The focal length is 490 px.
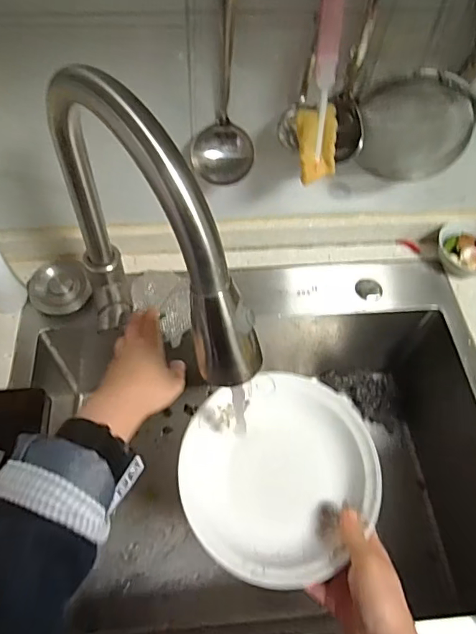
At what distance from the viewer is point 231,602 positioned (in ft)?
2.262

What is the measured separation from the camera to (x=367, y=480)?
1.632 ft

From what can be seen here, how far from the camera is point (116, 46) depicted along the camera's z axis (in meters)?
0.550

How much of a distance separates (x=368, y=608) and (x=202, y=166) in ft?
1.425

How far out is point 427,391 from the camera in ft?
2.386

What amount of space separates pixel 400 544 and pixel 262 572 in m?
0.368

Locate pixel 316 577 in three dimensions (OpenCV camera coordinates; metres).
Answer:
(0.067, 0.220, 0.458)

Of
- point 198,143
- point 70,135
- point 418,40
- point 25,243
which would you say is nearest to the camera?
point 70,135

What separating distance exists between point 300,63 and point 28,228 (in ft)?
1.318

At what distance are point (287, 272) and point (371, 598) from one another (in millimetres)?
395

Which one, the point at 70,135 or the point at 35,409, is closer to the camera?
the point at 70,135

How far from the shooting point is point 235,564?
466 mm

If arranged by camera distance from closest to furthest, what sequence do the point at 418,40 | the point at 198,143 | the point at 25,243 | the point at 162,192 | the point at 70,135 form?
the point at 162,192, the point at 70,135, the point at 418,40, the point at 198,143, the point at 25,243

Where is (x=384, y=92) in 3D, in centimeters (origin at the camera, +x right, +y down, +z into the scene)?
(15.4, -23.7, 49.5)

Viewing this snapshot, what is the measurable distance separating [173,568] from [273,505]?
9.23 inches

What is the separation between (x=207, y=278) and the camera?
0.332 metres

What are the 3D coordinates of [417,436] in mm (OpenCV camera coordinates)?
(266, 171, 765)

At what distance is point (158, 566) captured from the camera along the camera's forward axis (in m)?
0.692

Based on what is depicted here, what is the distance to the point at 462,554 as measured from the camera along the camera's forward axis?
67.7 centimetres

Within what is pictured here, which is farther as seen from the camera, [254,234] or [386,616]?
[254,234]

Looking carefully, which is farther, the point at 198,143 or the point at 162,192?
the point at 198,143

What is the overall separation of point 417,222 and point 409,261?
58 millimetres

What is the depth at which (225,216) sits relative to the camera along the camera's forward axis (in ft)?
2.180
